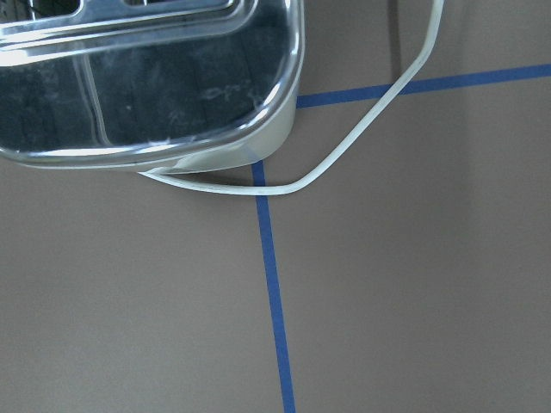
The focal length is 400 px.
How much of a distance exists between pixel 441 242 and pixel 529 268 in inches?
3.11

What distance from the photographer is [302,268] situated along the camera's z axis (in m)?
0.344

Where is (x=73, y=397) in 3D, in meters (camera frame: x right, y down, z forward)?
(-0.183, 0.172, 0.361)

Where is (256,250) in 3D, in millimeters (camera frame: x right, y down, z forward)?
(-17, 37, 345)

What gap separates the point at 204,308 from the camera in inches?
13.79

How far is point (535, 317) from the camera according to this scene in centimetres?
34.3

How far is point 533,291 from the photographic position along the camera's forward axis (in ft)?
1.120

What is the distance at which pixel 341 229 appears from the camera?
1.117ft

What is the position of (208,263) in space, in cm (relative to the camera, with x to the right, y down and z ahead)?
(-5.8, 4.8, 34.7)

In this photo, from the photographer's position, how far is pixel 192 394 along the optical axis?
0.357m

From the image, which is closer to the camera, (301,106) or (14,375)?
(301,106)

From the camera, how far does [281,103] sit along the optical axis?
0.184 m

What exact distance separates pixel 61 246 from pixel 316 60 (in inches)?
10.67

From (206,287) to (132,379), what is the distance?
10.8 centimetres

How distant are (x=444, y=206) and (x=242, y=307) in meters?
0.193

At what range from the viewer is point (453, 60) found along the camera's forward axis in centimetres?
32.6

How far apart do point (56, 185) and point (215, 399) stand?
9.25 inches

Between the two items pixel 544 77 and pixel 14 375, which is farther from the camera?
pixel 14 375

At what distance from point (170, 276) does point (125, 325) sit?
0.199ft

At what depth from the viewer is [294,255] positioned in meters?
0.343
